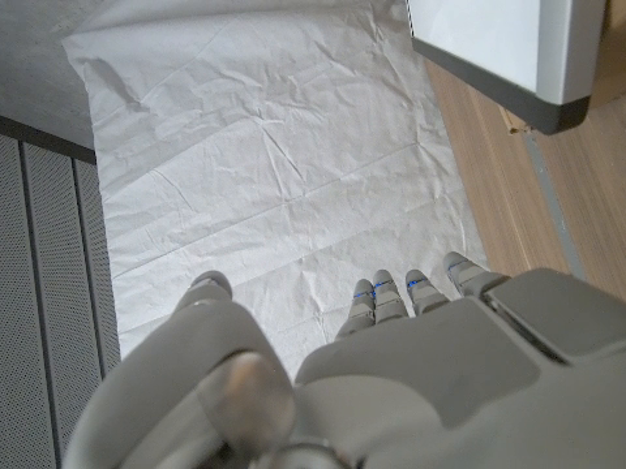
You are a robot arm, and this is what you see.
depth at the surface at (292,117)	642 mm.
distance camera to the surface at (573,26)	87 mm.
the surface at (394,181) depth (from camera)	563 mm.
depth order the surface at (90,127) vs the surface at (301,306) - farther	The surface at (90,127).
